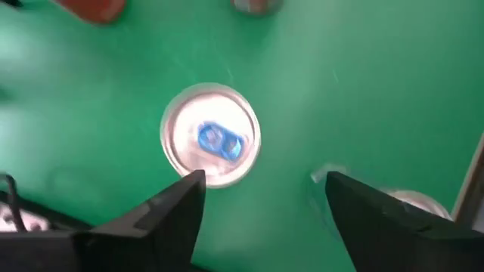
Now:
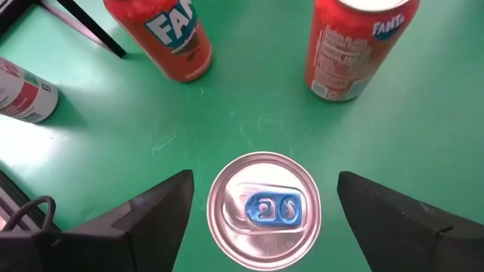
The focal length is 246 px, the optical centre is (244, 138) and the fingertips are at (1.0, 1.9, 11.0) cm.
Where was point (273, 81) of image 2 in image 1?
[197, 4]
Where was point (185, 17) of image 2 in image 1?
out of view
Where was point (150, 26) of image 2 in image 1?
out of view
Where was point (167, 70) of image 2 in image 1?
[80, 13]
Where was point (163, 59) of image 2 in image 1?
[70, 0]
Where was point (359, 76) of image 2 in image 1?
out of view
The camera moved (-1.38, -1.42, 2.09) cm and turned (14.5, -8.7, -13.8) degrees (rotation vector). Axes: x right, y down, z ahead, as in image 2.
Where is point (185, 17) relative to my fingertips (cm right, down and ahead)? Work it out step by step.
Match in image 1: out of view, so can't triangulate
Depth ≈ 21.7 cm
Right of the camera = (x - centre x) × depth / focal length = (185 - 244) × 21.7 / 246 = -5.2 cm
Down from the camera = (y - centre y) × depth / focal length = (17 - 138) × 21.7 / 246 = -10.7 cm
From the fingertips = (right, down, depth) - fingertips = (-5.2, -10.7, 21.7) - (1.0, 1.9, 11.0) = (-6.2, -12.6, 10.7) cm
Between the fingers? no
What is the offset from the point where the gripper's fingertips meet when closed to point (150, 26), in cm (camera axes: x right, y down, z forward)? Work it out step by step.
Match in image 1: out of view, so can't triangulate
Depth ≈ 19.9 cm
Right of the camera = (x - centre x) × depth / focal length = (150 - 244) × 19.9 / 246 = -7.6 cm
Down from the camera = (y - centre y) × depth / focal length = (26 - 138) × 19.9 / 246 = -9.1 cm
From the fingertips = (right, down, depth) - fingertips = (-7.6, -9.1, 19.9) - (1.0, 1.9, 11.0) = (-8.6, -11.0, 8.9) cm
Between the fingers? no
